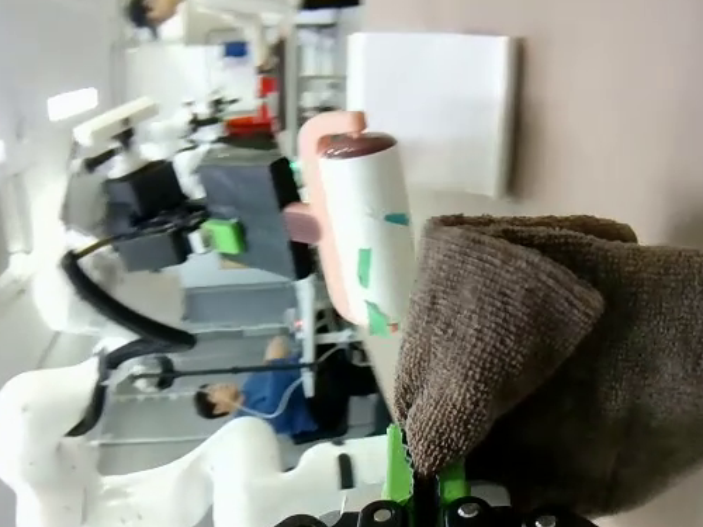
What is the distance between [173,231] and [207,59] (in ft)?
17.606

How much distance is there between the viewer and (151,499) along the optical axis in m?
0.655

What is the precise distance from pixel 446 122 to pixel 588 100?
104 mm

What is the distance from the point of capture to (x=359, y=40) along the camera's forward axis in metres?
0.328

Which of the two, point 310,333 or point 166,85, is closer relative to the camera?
point 310,333

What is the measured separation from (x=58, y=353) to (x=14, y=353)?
0.639 metres

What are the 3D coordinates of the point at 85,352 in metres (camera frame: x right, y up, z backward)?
(-2.151, -0.689, -3.724)

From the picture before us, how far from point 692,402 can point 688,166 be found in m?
0.100

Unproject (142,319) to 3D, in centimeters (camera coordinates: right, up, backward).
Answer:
(-17.0, -4.4, -39.4)

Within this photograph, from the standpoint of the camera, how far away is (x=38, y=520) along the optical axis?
60.5 cm

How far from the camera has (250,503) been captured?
25.29 inches

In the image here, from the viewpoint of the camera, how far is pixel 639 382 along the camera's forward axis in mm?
124

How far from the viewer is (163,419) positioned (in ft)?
12.636

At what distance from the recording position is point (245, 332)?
4.854 m

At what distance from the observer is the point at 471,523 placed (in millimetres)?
89

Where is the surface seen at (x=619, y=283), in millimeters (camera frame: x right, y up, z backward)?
(72, -4, -125)

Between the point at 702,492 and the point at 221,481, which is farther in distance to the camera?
the point at 221,481

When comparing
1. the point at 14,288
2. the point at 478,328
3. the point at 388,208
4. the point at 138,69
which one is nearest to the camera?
the point at 478,328

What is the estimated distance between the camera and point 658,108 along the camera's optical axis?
185 mm

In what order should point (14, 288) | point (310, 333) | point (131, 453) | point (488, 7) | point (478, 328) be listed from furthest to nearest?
point (131, 453) → point (14, 288) → point (310, 333) → point (488, 7) → point (478, 328)

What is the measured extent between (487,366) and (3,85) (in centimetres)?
342.3

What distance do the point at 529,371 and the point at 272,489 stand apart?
63.9cm

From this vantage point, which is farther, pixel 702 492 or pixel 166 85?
pixel 166 85
